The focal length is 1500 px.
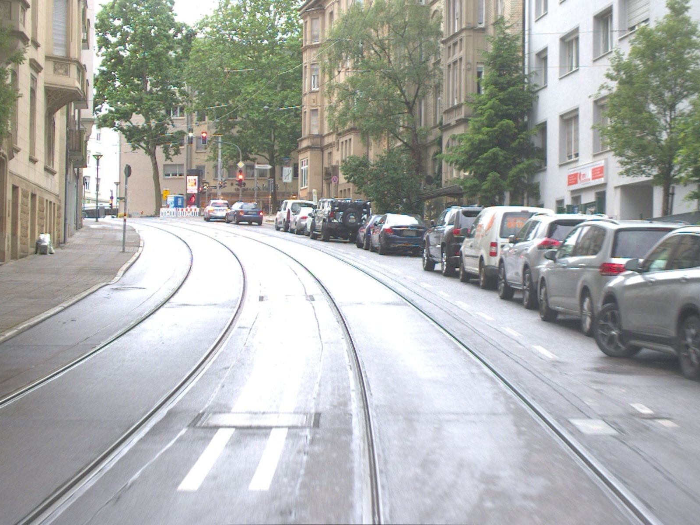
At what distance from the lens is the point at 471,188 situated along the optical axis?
67.0 metres

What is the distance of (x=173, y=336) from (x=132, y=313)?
4.51 m

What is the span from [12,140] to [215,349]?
886 inches

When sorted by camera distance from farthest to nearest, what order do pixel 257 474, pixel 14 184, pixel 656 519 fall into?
pixel 14 184 → pixel 257 474 → pixel 656 519

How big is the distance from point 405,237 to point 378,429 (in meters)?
39.7

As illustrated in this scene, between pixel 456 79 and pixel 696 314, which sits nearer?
pixel 696 314

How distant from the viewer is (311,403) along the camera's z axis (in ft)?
42.2

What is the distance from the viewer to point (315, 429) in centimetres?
1117

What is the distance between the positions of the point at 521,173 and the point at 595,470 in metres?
50.0

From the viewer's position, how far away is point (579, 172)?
55.1 metres

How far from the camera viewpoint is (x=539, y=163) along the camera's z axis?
5798 cm

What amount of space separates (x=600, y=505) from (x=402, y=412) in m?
4.19

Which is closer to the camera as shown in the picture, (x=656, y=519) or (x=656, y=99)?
(x=656, y=519)

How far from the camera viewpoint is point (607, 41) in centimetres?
5145

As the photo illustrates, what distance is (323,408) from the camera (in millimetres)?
12673

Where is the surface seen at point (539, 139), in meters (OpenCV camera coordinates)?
(7.46, -4.80, 59.03)

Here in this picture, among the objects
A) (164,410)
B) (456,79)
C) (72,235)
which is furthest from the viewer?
(456,79)

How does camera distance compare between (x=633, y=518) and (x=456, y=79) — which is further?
(x=456, y=79)

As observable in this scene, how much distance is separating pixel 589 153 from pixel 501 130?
16.9 feet

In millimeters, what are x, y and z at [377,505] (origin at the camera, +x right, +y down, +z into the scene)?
(154, 1339, 8333)

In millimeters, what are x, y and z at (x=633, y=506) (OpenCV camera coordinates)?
(1564, 1339, 8283)

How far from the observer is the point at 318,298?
1111 inches

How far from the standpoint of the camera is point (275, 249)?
5147cm
